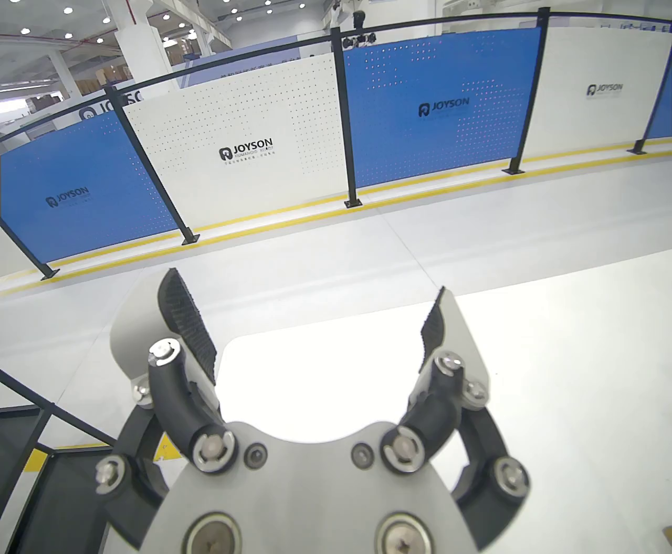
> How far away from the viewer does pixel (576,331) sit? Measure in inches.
14.5
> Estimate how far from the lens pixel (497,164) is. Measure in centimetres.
209.8
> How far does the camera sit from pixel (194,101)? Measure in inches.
62.7
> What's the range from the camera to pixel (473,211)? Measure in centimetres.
172.6
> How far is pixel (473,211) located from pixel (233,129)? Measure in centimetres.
178.1
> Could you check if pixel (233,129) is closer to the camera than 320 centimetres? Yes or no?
yes
